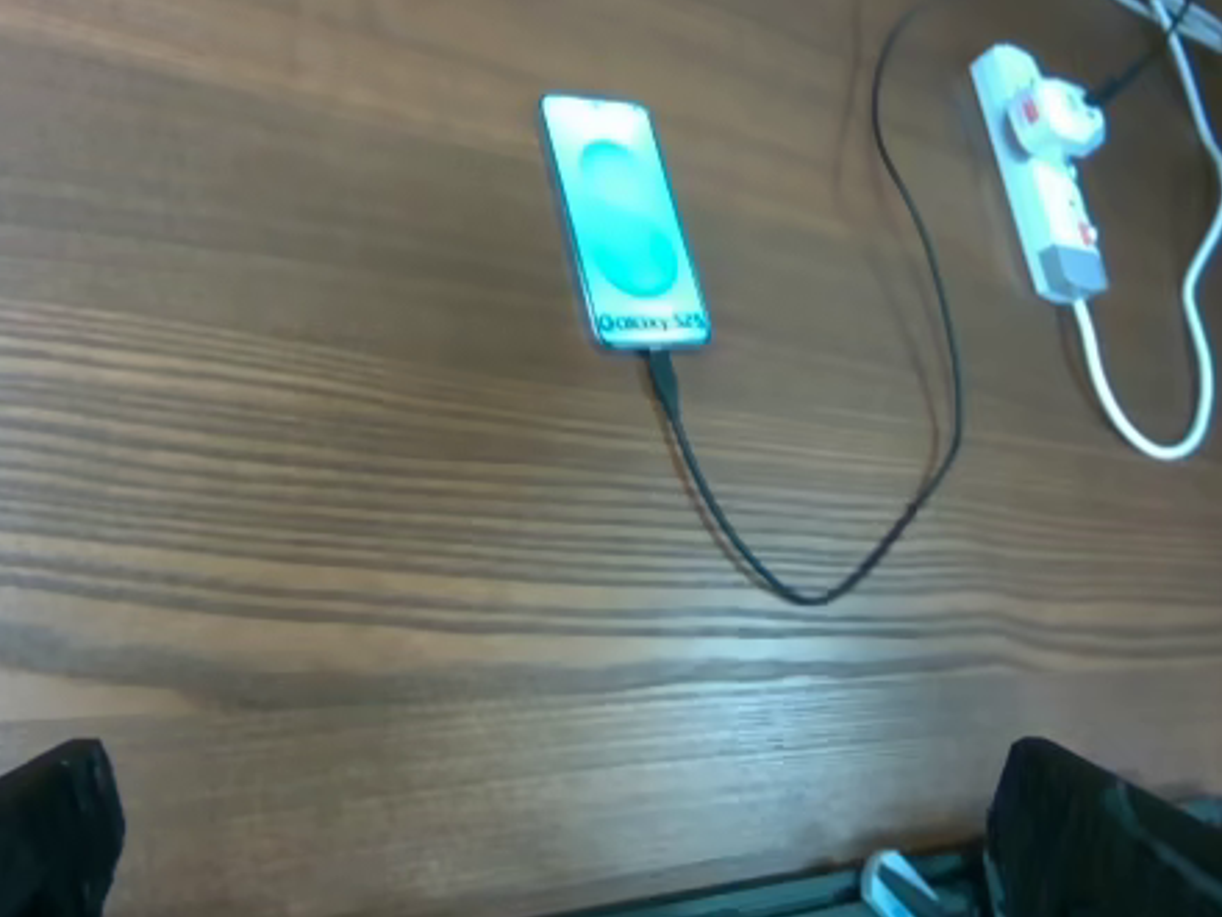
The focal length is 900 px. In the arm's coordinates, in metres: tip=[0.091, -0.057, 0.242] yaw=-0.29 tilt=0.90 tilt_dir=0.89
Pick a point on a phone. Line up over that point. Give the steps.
Phone: at (626, 218)
Spot straight below the gripper: (235, 790)
Offset right in the picture ≈ 0.160 m
Offset up in the picture ≈ 0.287 m
Picture right, in the arm's axes = (cos(yaw), sin(yaw)) = (cos(-0.29), sin(-0.29)) = (0.958, -0.286)
Picture up, in the arm's axes = (-sin(yaw), cos(yaw)) = (0.286, 0.958)
Move = offset right × picture right + offset up × picture up = 0.160 × (0.958, -0.286) + 0.287 × (0.286, 0.958) = (0.235, 0.229) m
Target = tip + move = (0.091, -0.057) + (0.235, 0.229) = (0.326, 0.172) m
Length of the move = √(0.235² + 0.229²) = 0.328 m
Lined up to begin with (within 0.02 m)? 0.328 ≥ 0.02, so no
